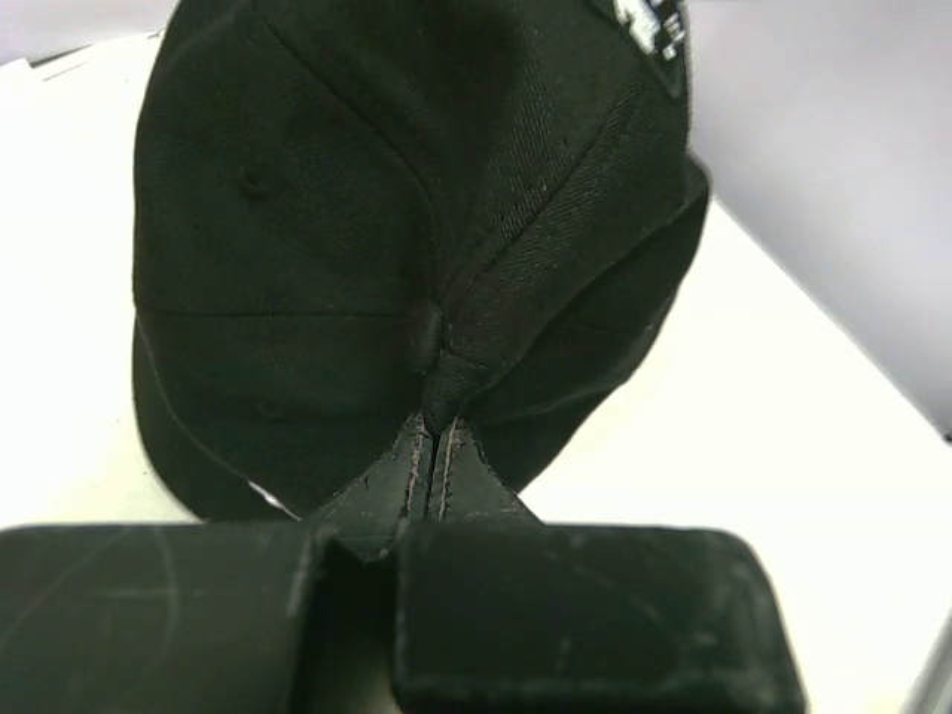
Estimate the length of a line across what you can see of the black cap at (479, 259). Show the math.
Physical size ≈ 16.2 cm
Opposite edges: (136, 259), (690, 259)
Apparent size = 690 - 136 = 554 px
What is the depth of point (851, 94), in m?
0.43
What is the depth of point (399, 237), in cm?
14.7
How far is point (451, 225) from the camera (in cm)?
13.4
